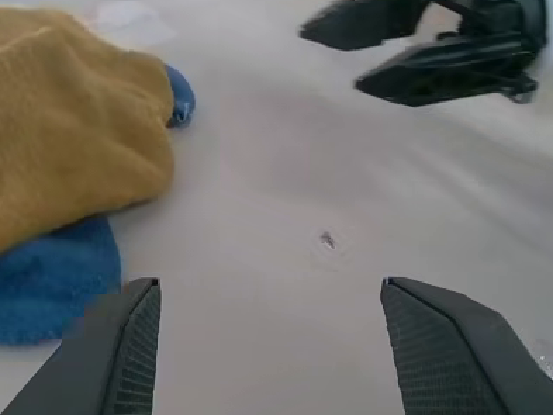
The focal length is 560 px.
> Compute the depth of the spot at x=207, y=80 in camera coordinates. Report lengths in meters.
It's about 0.36 meters away.
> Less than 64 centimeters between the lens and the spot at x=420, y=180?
yep
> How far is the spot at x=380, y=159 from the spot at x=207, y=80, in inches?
They're about 5 inches apart.
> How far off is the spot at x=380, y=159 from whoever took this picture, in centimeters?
Approximately 35 centimeters.
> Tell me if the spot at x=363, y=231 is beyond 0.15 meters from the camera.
yep
